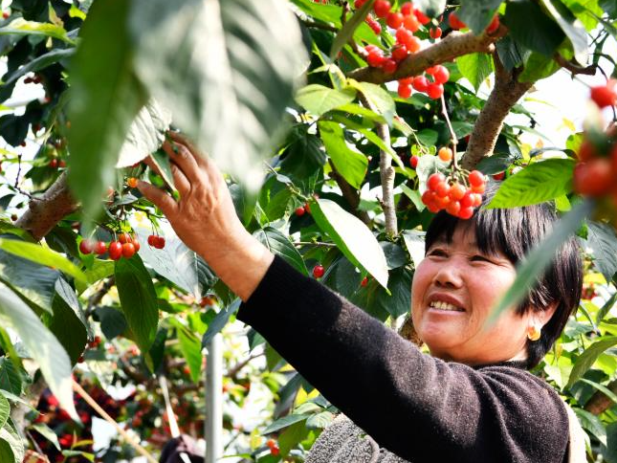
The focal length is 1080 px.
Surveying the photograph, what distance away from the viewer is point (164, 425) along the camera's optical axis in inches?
211

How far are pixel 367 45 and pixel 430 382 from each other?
0.51m

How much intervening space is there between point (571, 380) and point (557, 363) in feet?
1.84

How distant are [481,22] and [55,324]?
2.63 ft

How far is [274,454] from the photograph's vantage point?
105 inches

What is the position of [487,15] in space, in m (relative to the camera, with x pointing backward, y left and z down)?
(-1.08, -0.18, -0.21)

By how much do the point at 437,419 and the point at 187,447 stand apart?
241cm

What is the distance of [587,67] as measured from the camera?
4.27 feet

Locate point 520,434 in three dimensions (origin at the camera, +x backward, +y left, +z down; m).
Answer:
(-1.37, -0.27, 0.25)

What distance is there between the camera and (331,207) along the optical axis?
1455 millimetres

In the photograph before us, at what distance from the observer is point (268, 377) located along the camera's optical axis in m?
4.81

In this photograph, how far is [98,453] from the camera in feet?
16.0

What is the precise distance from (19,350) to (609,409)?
5.48 feet

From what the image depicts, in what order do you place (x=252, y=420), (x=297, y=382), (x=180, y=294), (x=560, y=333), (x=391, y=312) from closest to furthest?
(x=560, y=333) → (x=391, y=312) → (x=297, y=382) → (x=180, y=294) → (x=252, y=420)

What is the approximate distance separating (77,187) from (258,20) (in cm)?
12

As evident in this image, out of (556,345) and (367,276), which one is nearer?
(367,276)

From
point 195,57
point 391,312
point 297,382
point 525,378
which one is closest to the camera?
point 195,57

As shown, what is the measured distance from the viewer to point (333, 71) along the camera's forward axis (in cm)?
125

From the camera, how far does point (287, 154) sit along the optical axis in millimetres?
1676

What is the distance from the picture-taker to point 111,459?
469 cm

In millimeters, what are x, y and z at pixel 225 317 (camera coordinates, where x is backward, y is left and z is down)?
(-2027, 157, 161)

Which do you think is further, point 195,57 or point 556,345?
point 556,345

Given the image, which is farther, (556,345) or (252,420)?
(252,420)
